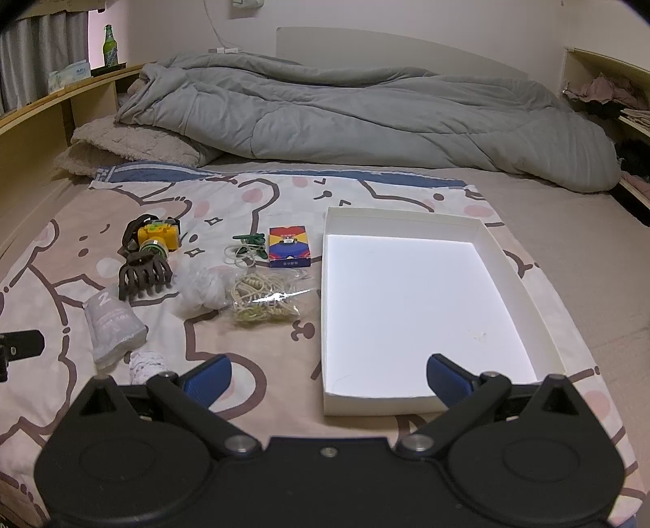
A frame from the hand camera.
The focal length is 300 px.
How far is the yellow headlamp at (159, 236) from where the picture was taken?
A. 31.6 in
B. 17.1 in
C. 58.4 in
B.
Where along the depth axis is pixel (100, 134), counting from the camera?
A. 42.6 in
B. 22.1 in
B.
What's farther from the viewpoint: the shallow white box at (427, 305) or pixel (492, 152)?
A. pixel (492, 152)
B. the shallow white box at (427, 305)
A.
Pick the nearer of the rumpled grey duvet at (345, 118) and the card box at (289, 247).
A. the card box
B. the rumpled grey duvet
A.
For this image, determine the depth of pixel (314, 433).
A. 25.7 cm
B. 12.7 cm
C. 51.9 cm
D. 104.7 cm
A.
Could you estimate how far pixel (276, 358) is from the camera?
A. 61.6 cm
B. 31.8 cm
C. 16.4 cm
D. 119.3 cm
B.
